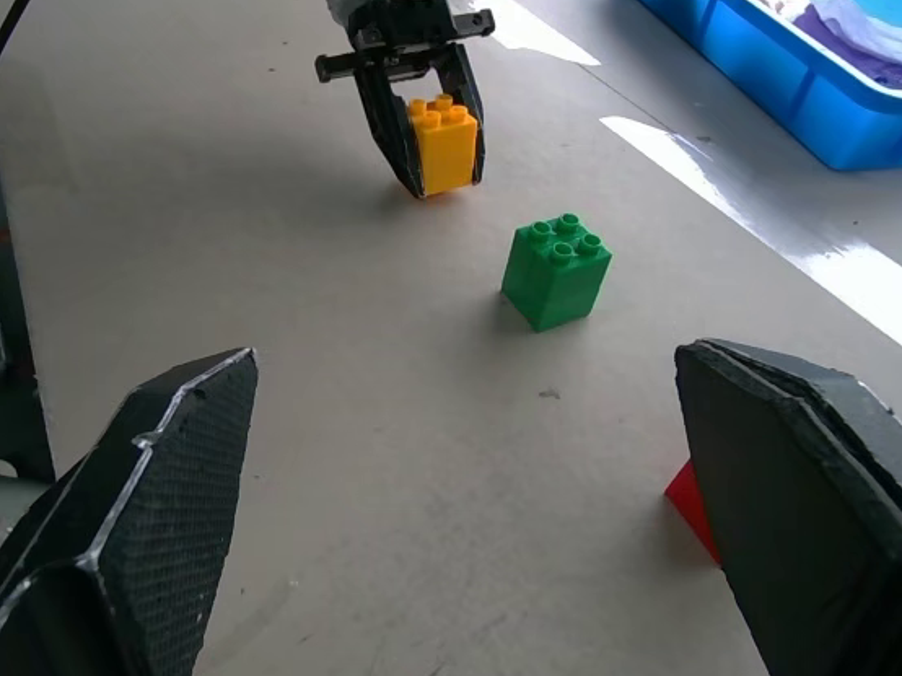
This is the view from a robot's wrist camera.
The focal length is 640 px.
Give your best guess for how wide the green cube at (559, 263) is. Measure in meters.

The green cube at (559, 263): about 0.046 m.

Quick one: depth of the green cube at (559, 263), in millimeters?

Somewhere near 261 mm.

